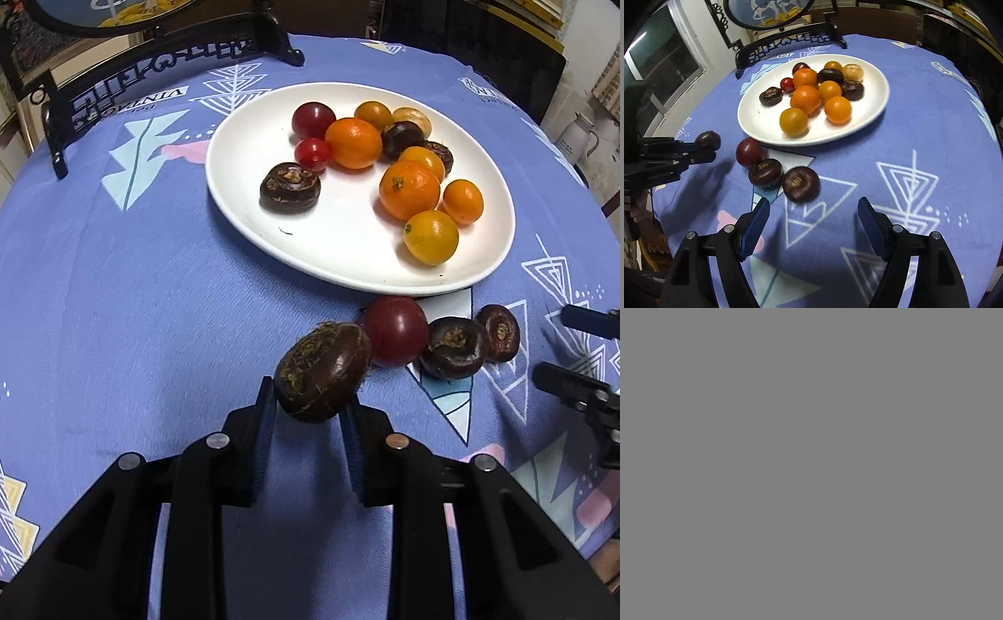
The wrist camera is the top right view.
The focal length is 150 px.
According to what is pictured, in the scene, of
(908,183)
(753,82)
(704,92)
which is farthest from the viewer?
(704,92)

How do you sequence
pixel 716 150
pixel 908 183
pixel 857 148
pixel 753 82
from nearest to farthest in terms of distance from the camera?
pixel 908 183, pixel 857 148, pixel 716 150, pixel 753 82

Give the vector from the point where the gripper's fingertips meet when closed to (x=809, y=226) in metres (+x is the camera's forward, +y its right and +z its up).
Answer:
(0.013, -0.007, -0.032)

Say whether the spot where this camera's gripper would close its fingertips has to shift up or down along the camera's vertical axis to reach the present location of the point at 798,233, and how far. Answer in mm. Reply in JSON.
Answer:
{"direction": "down", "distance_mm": 40}

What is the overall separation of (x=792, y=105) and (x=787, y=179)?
0.333 ft

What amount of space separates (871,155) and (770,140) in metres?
0.122

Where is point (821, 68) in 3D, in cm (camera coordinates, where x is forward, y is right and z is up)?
(27.3, 1.6, 20.3)

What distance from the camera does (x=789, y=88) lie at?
0.237 meters

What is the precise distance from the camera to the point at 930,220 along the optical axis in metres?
0.113

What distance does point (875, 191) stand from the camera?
0.146 m

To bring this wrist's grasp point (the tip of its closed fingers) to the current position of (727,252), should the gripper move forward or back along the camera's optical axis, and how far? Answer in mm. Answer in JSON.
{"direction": "back", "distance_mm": 78}

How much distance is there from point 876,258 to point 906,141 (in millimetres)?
147

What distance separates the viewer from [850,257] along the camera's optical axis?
0.117 metres

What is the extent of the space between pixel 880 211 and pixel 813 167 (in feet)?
0.304

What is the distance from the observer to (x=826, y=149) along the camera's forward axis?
0.184 meters

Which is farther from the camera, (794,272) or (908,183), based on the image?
(908,183)

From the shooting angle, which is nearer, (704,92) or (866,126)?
(866,126)

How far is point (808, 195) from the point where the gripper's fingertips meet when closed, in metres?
0.018

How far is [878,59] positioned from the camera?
11.41 inches

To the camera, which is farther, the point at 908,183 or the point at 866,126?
the point at 866,126

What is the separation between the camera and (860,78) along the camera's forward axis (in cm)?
21.4

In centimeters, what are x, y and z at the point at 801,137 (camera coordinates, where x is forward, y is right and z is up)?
(19.1, -1.7, 3.2)

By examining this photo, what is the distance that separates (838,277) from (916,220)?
101mm

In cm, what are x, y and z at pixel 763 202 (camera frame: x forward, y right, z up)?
(10.1, -3.8, -3.1)

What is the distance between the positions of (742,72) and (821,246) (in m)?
0.566

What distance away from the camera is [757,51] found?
386mm

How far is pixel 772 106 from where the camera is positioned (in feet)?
0.788
